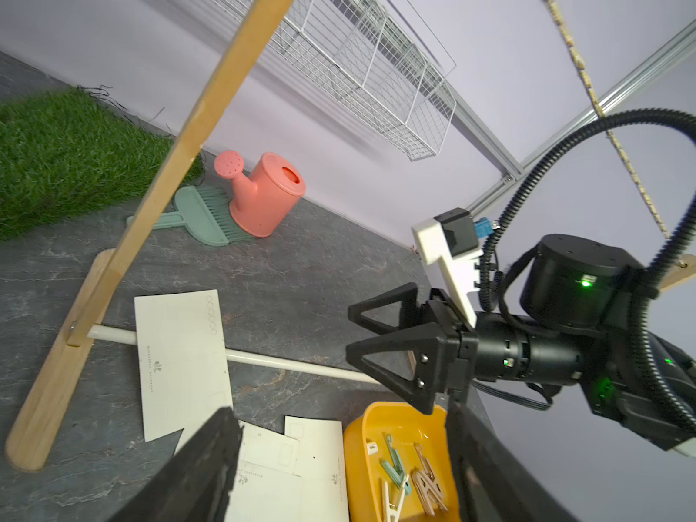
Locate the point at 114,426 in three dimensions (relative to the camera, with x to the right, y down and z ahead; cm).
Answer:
(-23.2, 15.4, 28.3)

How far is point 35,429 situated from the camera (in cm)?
23.9

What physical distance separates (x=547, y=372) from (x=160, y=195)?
31.8cm

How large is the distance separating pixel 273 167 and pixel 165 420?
37.5cm

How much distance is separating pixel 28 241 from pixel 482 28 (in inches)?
31.48

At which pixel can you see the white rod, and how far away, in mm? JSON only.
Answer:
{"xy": [291, 366], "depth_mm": 450}

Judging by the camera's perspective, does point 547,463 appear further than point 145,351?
Yes

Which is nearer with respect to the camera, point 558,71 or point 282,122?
point 282,122

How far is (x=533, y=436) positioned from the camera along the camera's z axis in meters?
0.736

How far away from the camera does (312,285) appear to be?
59.2 centimetres

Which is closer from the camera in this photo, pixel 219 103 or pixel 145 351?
pixel 219 103

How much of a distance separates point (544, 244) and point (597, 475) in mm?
716

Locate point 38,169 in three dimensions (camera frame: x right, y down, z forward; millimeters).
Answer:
(-348, -96, 314)

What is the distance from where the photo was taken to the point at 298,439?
1.303 feet

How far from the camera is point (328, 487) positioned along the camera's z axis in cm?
38.9

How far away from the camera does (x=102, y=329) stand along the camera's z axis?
29.9 centimetres

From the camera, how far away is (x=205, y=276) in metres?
0.441

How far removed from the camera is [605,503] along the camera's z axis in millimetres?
629
